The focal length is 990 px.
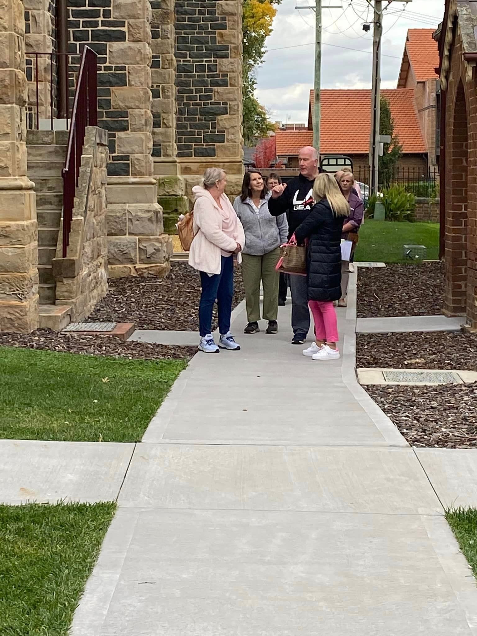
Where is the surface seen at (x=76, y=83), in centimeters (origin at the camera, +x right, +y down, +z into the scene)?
(-226, -327, 1384)

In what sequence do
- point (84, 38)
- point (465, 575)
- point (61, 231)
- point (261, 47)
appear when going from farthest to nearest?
point (261, 47) > point (84, 38) > point (61, 231) > point (465, 575)

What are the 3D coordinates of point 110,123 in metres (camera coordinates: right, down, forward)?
(-2.07, -3.14, 15.99)

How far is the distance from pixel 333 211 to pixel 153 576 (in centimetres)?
562

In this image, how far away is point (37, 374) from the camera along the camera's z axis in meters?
8.02

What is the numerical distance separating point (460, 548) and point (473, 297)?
22.3ft

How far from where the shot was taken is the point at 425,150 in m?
56.6

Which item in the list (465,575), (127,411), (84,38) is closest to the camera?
(465,575)

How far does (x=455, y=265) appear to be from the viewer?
12.2m

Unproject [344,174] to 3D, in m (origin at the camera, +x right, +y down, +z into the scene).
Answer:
(1.31, -1.77, 12.16)

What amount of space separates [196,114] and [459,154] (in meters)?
14.4

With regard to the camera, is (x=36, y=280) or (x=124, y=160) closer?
(x=36, y=280)

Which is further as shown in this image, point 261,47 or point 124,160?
point 261,47

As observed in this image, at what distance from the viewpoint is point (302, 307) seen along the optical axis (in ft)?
33.4

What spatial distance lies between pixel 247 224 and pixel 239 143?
51.2 ft

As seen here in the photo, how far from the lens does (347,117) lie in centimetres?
6006

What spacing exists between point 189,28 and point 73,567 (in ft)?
74.4

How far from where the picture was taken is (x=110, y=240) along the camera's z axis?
16.1 meters

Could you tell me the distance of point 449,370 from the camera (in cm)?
929

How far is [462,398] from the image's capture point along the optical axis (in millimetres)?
7621

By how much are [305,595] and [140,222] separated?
12.6 metres

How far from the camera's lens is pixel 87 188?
40.2ft

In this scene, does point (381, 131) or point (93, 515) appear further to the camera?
point (381, 131)
